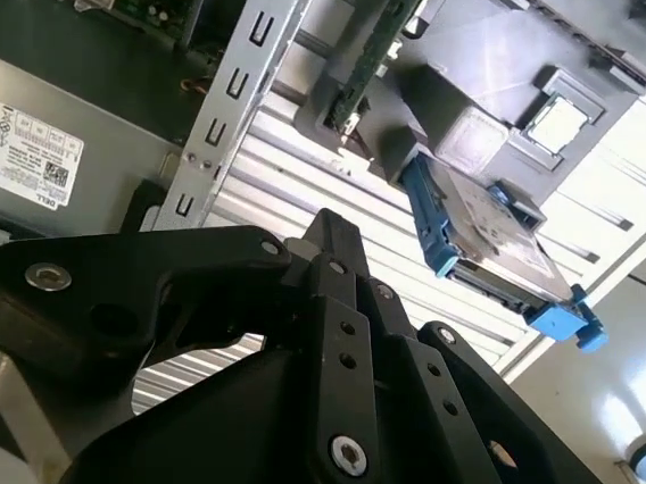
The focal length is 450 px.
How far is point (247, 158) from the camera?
369 millimetres

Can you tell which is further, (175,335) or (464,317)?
(464,317)

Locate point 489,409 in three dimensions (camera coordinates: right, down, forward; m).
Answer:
(0.036, 0.037, 0.097)

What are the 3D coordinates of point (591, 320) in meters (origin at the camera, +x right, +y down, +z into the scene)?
(0.156, 0.046, 0.260)

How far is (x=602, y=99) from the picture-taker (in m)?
0.330

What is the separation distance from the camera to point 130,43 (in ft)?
0.929

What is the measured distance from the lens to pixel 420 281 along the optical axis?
17.07 inches

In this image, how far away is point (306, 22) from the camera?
12.52 inches

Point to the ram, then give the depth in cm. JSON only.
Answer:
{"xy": [378, 44], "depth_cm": 27.0}

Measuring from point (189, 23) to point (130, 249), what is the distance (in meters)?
0.130

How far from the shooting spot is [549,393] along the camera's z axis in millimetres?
1719

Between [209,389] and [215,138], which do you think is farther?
[215,138]

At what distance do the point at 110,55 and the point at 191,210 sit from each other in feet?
0.392

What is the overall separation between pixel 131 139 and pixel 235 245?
130 mm

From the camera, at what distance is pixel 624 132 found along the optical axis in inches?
14.15

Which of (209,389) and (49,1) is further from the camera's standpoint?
(49,1)

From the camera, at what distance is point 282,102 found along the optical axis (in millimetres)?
346

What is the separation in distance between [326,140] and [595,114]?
0.664 ft
